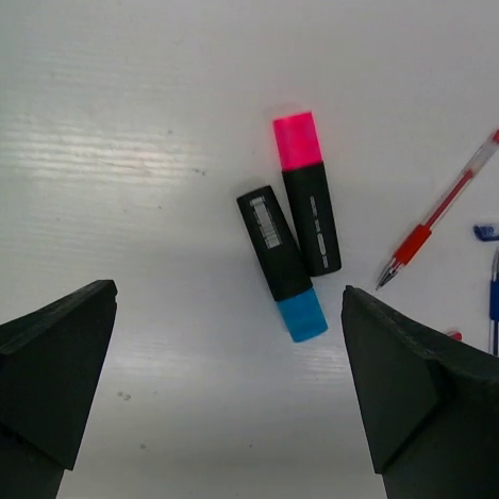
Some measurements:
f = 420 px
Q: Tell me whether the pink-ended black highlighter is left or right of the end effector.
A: Right
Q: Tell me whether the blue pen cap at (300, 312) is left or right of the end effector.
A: Right
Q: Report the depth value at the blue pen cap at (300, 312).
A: 27.5 centimeters
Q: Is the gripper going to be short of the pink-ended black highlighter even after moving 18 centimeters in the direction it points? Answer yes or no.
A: No
